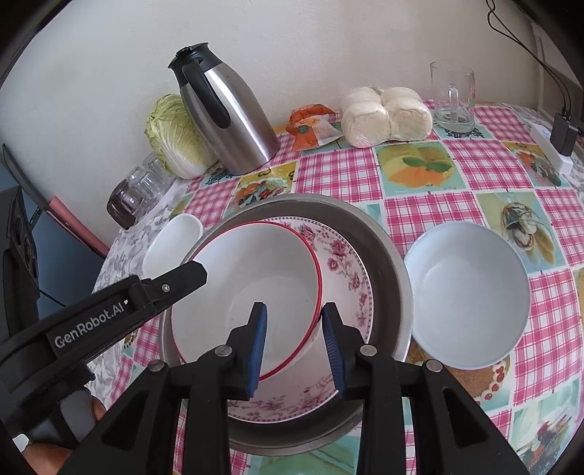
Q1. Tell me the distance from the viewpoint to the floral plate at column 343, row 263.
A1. 0.177 m

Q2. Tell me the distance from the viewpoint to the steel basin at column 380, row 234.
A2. 0.162 m

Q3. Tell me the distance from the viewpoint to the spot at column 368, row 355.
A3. 0.072 m

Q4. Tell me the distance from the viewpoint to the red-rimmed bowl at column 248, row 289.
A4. 0.197 m

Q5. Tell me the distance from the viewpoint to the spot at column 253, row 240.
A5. 0.180 m

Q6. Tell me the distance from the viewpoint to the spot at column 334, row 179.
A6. 0.302 m

